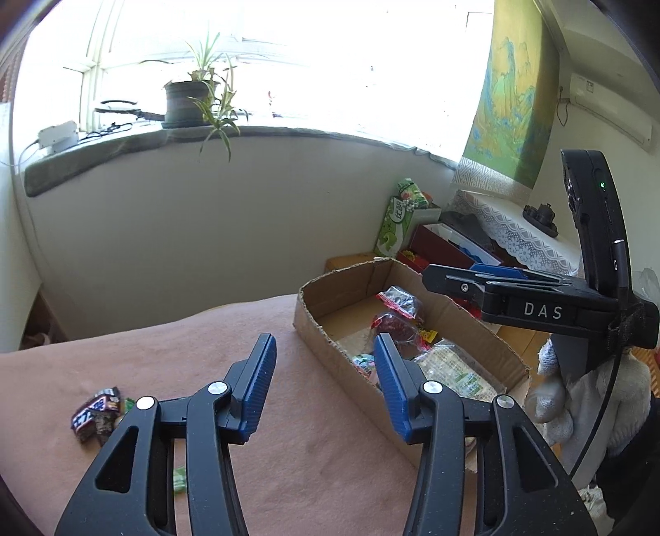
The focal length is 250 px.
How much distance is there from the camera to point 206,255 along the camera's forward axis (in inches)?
25.11

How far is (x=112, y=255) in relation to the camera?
47.4 centimetres

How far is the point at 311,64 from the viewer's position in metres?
1.05

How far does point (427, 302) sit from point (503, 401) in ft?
0.91

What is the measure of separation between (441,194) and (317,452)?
3.626 feet

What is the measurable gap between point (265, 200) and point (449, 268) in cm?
57.9

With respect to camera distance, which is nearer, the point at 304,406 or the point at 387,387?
the point at 387,387

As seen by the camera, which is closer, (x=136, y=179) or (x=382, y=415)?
(x=382, y=415)

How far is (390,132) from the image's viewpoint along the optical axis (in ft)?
5.17

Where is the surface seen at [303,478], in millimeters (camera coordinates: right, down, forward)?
(-19, 175, 163)

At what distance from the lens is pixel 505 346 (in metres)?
0.24

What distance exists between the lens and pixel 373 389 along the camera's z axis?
18.5 cm

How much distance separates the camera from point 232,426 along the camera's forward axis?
0.06 metres

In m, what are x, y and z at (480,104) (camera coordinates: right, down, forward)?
(0.663, -0.723, 0.750)

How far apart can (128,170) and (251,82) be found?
94.5cm

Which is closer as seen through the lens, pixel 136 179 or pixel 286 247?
pixel 136 179

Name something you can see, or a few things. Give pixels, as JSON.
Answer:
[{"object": "green wrapper", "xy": [179, 485]}]

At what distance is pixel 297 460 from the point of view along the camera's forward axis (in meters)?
0.18
